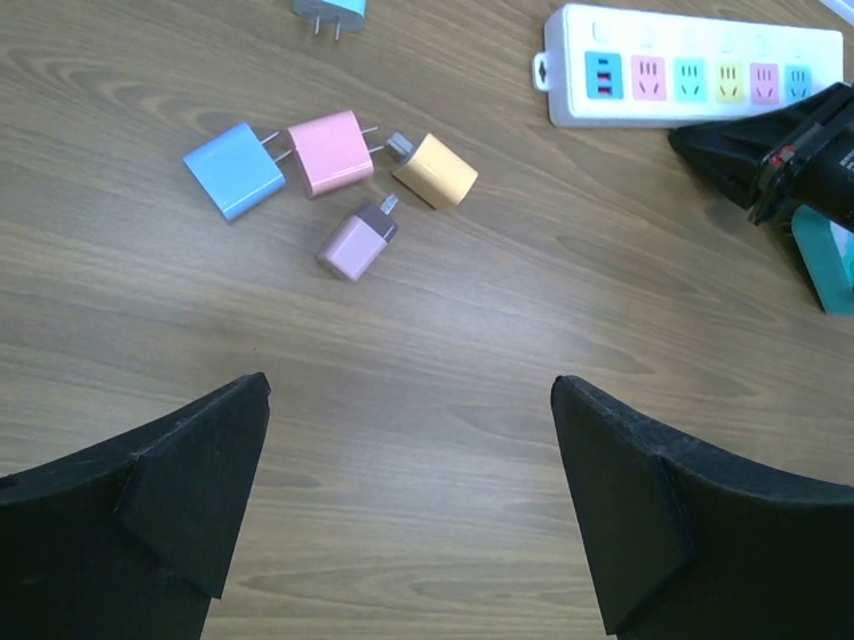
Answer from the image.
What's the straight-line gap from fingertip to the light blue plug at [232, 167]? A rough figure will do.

0.21 m

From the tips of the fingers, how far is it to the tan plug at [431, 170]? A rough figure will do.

0.21 m

